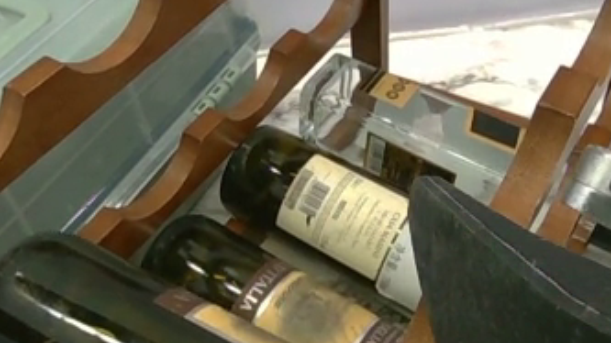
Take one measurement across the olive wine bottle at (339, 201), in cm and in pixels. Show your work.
Real size ≈ 6.0 cm
Edge pixels: (315, 246), (357, 169)
Apparent size = √((357 − 315)² + (246 − 169)²) = 88 px
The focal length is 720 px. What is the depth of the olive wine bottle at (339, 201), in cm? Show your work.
Distance from the camera = focal length × real size ÷ apparent size = 720 × 6.0 ÷ 88 = 49.1 cm
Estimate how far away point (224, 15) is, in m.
0.541
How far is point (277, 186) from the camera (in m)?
0.498
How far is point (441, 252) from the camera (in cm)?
12.6
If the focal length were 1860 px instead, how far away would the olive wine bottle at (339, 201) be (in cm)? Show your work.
Distance from the camera = focal length × real size ÷ apparent size = 1860 × 6.0 ÷ 88 = 126.8 cm
